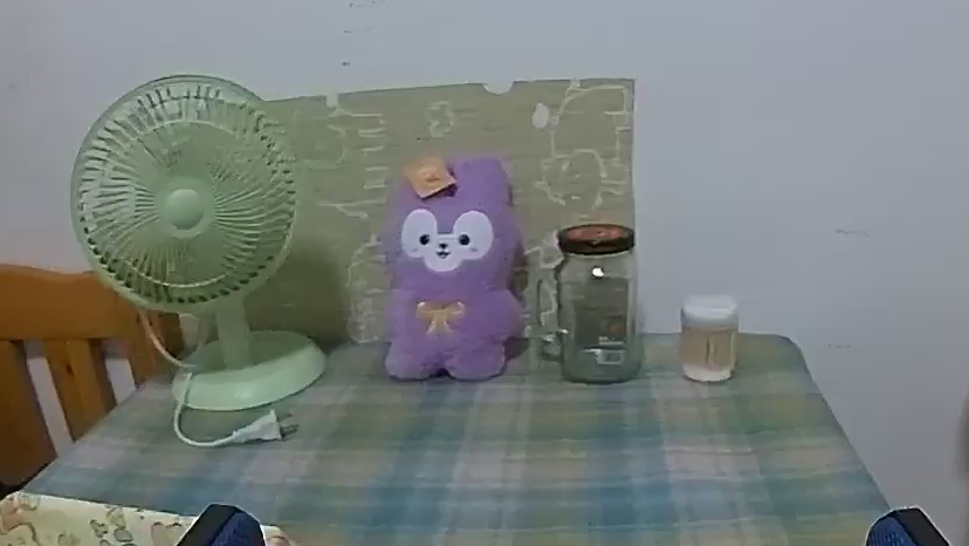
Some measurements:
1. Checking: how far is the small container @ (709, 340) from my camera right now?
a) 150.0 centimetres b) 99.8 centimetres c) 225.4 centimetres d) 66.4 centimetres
d) 66.4 centimetres
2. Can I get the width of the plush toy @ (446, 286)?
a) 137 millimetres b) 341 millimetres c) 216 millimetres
a) 137 millimetres
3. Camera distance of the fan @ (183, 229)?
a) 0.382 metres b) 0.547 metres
b) 0.547 metres
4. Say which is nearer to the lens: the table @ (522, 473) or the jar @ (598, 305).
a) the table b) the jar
a) the table
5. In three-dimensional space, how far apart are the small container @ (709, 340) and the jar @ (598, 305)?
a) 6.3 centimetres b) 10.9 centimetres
b) 10.9 centimetres
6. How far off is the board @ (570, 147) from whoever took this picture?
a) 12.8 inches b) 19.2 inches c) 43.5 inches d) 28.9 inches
d) 28.9 inches
